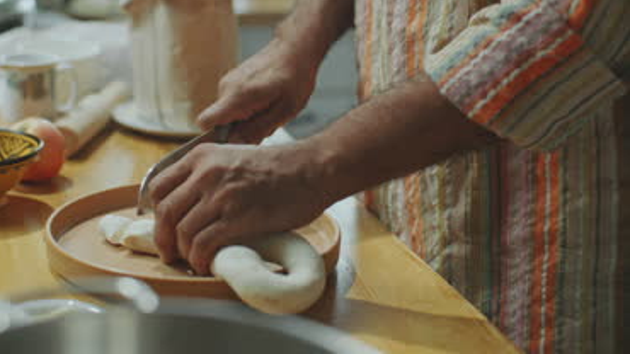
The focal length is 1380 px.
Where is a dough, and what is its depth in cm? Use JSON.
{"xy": [246, 264], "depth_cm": 142.7}
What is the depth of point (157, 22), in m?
2.00
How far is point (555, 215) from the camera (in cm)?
161.9
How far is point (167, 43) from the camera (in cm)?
200.6
